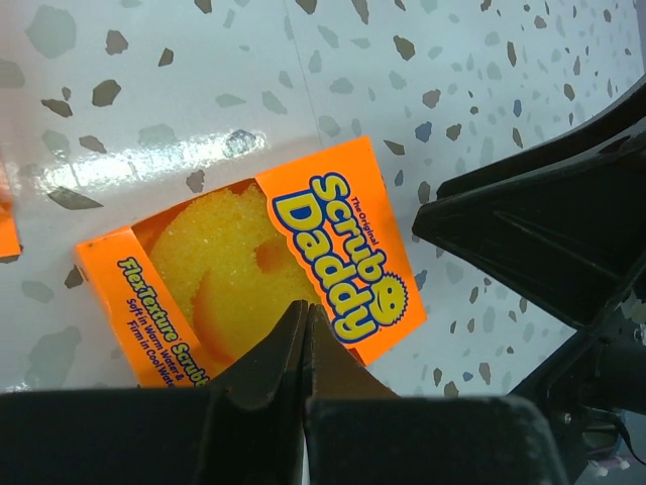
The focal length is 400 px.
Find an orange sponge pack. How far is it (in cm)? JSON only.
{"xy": [194, 283], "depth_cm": 14.5}
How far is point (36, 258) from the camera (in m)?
0.15
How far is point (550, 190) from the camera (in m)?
0.14
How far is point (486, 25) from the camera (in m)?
0.31
